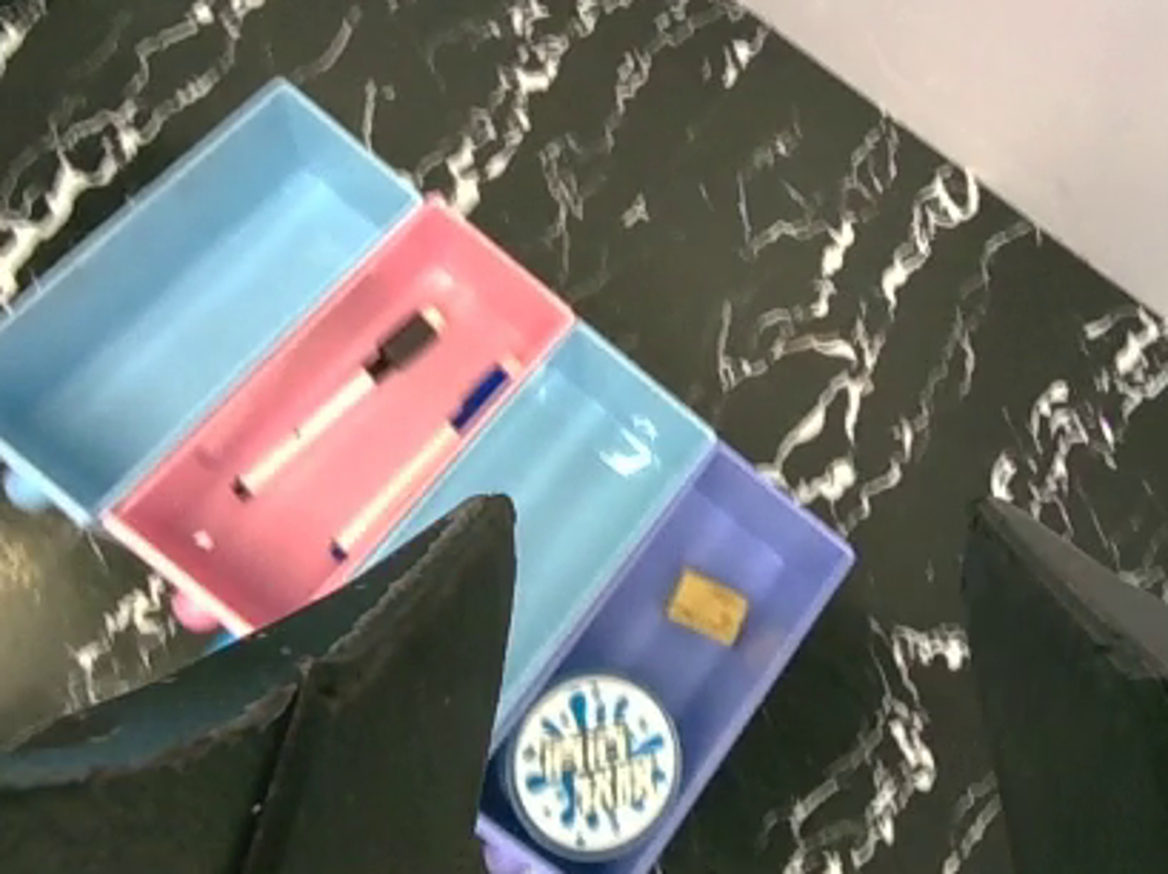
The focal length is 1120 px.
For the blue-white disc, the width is 6.1 cm.
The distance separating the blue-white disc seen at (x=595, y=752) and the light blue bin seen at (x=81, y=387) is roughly 25.6 cm.
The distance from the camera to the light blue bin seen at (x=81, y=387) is 45.0 cm.
